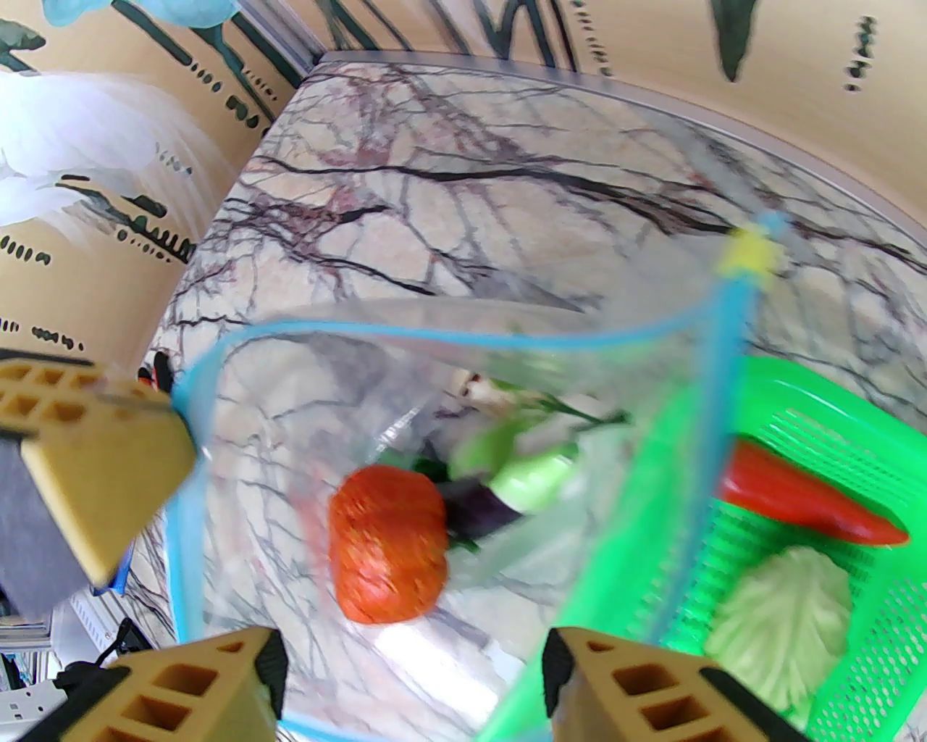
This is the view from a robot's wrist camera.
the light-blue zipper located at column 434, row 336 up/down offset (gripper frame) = Down: 56 millimeters.
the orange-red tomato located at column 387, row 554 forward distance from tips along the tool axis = 85 millimeters.
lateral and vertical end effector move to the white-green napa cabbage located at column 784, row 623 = Right: 179 millimeters, down: 97 millimeters.
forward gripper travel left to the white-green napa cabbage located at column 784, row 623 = 26 millimeters.
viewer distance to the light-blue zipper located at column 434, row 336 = 361 millimeters.
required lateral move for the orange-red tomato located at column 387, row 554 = Left.
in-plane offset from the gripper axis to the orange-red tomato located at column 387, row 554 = Left: 16 millimeters, down: 76 millimeters.
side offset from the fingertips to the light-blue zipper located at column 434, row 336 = Right: 10 millimeters.
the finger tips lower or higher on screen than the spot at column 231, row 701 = Higher.
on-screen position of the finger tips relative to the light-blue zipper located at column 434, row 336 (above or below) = Below.
